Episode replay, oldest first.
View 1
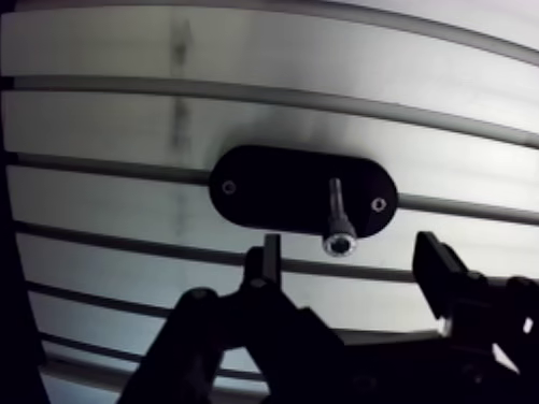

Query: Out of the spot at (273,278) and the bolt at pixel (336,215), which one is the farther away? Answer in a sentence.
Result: The bolt at pixel (336,215), it's more distant.
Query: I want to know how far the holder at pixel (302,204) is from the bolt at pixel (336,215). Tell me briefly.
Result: Somewhere around 0.030 metres.
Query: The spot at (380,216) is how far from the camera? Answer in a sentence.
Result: It's about 0.223 metres away.
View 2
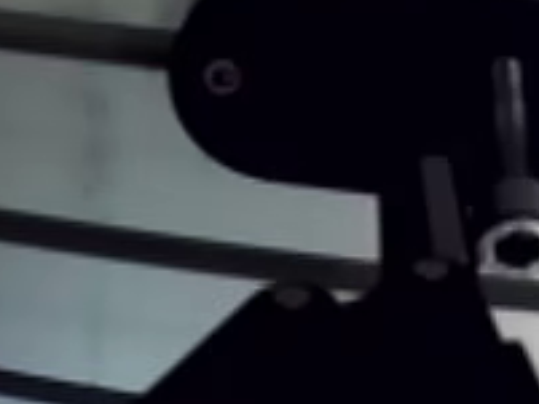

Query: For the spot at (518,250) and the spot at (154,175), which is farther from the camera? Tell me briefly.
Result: The spot at (154,175).
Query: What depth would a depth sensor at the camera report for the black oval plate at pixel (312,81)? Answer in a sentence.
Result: The black oval plate at pixel (312,81) sits about 0.205 metres away.
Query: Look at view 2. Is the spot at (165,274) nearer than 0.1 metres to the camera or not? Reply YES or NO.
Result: NO
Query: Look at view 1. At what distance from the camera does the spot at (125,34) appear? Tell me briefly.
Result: Approximately 0.204 metres.
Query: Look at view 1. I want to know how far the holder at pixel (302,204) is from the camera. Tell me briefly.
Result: About 0.218 metres.
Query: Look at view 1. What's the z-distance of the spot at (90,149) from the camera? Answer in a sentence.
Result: It's roughly 0.229 metres from the lens.
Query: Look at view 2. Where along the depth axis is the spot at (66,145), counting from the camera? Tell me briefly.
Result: Around 0.231 metres.
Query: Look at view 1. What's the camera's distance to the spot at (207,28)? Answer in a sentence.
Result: The spot at (207,28) sits about 0.202 metres away.
